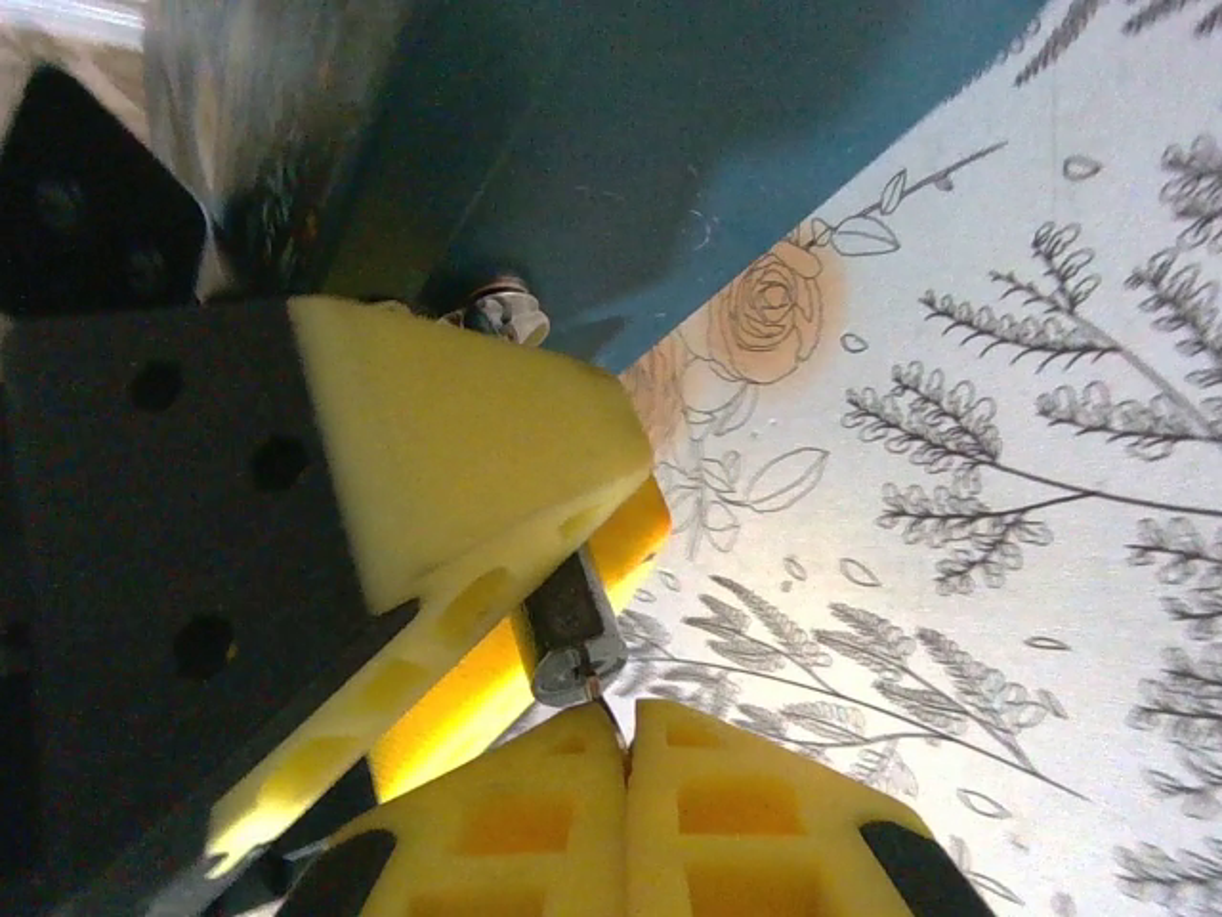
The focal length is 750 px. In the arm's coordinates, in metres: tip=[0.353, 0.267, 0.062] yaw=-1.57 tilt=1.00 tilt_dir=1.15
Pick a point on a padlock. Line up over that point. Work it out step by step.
Padlock: pixel (569, 623)
Going straight down, the gripper lands at: (626, 742)
Offset right in the picture ≈ 0.001 m
Offset up in the picture ≈ 0.017 m
Picture right, in the arm's axes = (cos(yaw), sin(yaw)) = (cos(-1.57), sin(-1.57)) = (0.001, -1.000)
Picture up, in the arm's axes = (-sin(yaw), cos(yaw)) = (1.000, 0.001)
Move = offset right * picture right + offset up * picture up = 0.001 * (0.001, -1.000) + 0.017 * (1.000, 0.001) = (0.017, -0.001) m
Target = tip + move = (0.353, 0.267) + (0.017, -0.001) = (0.370, 0.266) m
Distance to move = sqrt(0.017^2 + (-0.001)^2) = 0.017 m
Lined up to begin with (within 0.02 m)? 0.017 < 0.02, so yes
